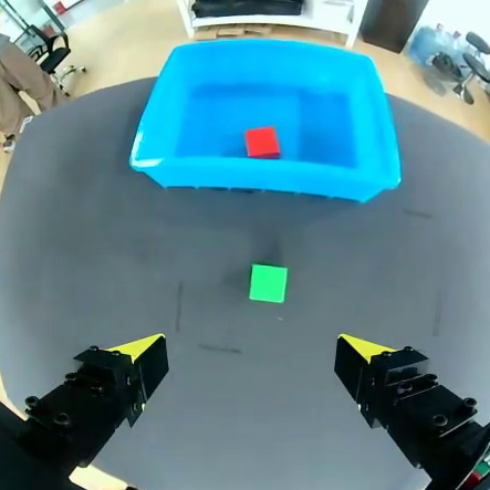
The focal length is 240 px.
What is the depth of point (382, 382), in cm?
6.4
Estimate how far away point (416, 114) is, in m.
0.23
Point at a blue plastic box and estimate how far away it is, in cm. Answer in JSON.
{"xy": [251, 178], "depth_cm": 19.7}
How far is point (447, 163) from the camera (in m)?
0.23
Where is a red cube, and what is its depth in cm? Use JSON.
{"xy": [262, 143], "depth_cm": 20.1}
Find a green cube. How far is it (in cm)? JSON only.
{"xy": [269, 282], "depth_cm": 19.8}
